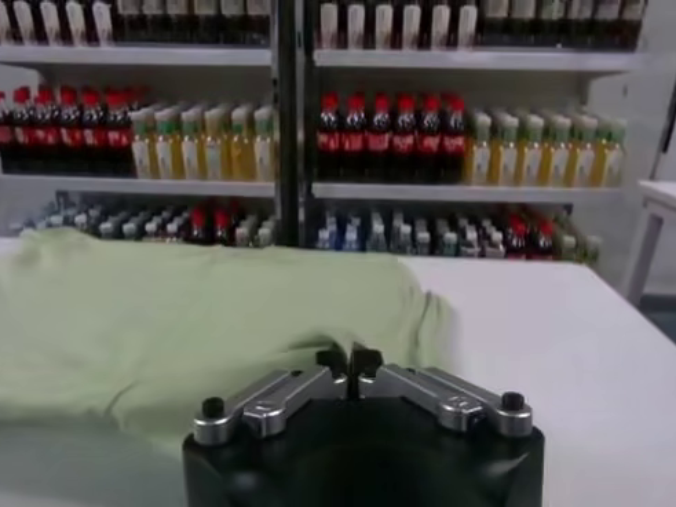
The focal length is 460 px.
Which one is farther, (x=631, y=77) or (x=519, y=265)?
(x=631, y=77)

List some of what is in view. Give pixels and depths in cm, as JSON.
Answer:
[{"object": "shirt", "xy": [138, 324], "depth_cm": 44.7}]

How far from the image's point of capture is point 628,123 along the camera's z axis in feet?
4.19

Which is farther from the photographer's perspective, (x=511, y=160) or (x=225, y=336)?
(x=511, y=160)

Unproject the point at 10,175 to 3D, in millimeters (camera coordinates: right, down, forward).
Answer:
(-981, -232, 1354)

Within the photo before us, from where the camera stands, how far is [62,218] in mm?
1429

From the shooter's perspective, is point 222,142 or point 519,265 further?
point 222,142

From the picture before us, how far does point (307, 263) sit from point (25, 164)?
1.23 m

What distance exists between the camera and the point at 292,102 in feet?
3.84

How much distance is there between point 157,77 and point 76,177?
447 millimetres

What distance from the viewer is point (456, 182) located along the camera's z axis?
132.3cm

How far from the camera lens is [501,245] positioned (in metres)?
1.36

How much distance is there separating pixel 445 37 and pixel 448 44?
21 mm

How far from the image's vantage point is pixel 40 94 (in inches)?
52.28

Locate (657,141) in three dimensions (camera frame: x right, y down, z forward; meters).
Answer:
(0.820, -0.288, 1.168)

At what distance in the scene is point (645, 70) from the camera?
1223mm

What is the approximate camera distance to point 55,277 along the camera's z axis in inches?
21.40

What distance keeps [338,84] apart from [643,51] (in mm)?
860
